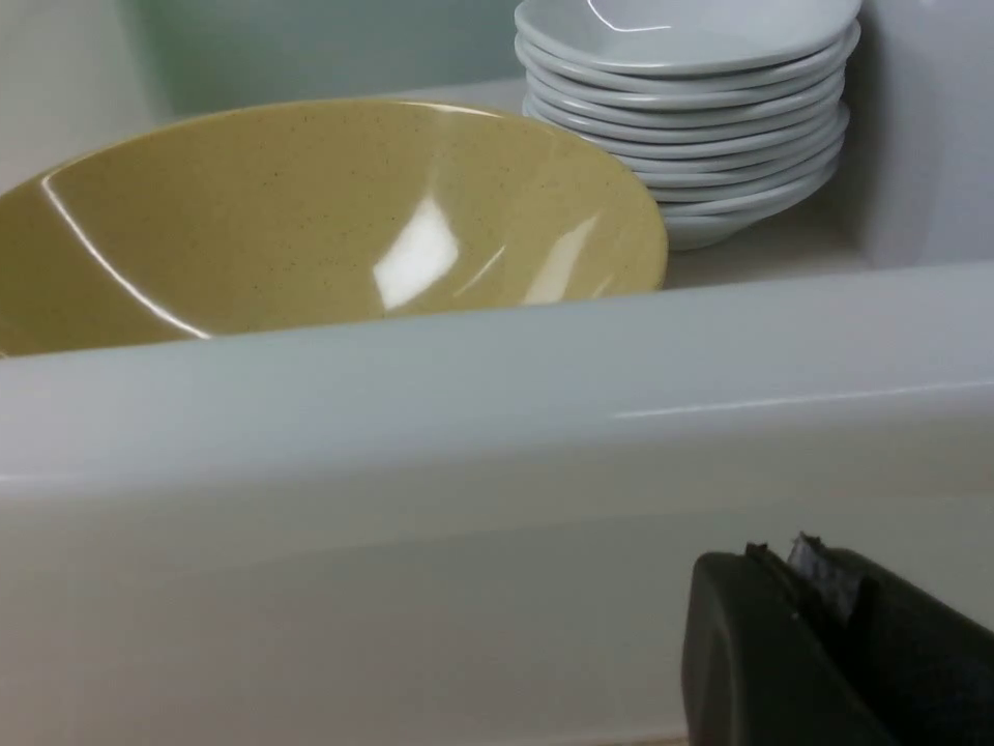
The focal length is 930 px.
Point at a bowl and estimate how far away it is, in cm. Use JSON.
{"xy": [284, 216], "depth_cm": 36.5}
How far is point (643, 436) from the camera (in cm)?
13.0
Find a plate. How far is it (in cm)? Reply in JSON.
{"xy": [651, 37], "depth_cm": 42.3}
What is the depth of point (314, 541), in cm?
14.2
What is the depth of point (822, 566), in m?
0.108
